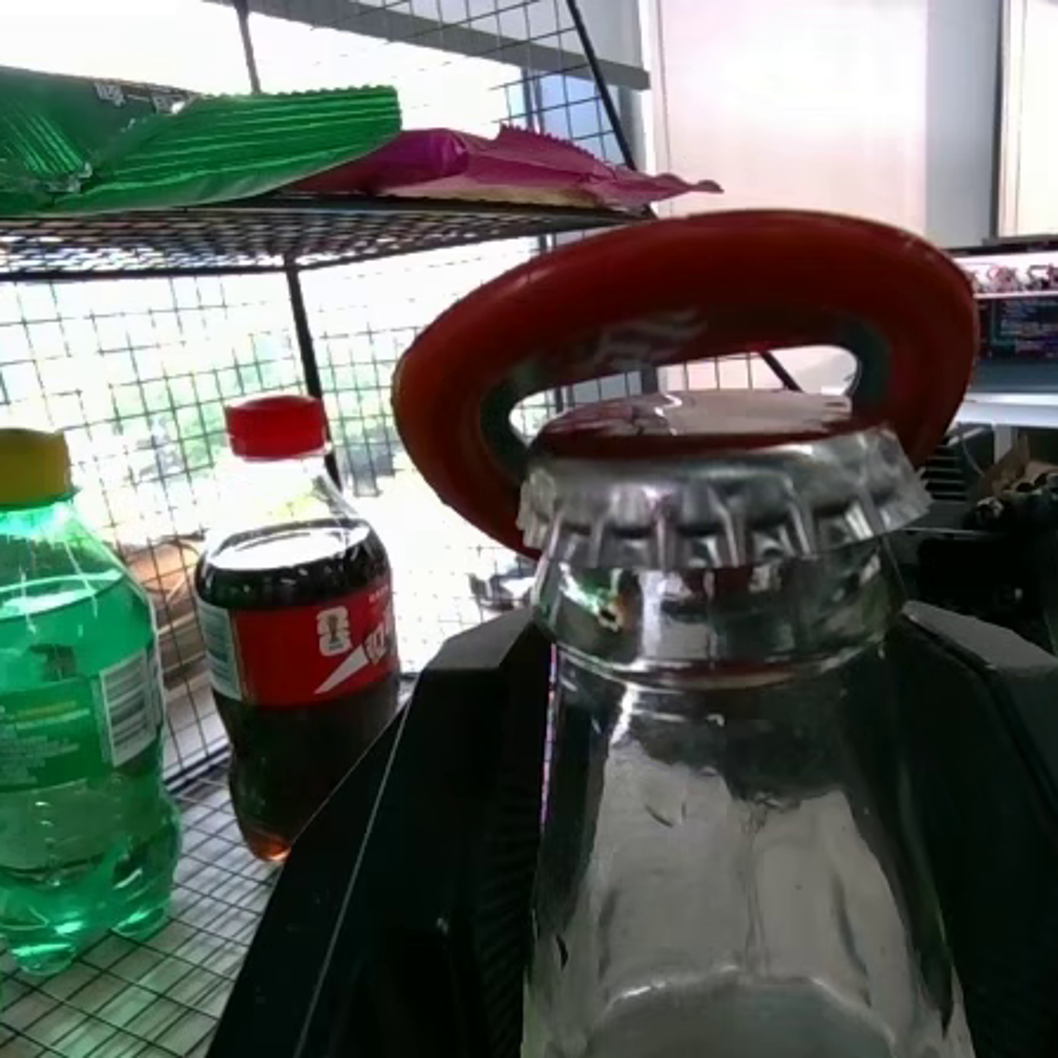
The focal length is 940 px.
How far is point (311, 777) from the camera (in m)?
0.315
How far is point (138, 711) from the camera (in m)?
0.275
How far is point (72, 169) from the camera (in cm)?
14.0
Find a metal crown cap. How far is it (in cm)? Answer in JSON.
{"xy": [791, 498], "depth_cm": 7.4}
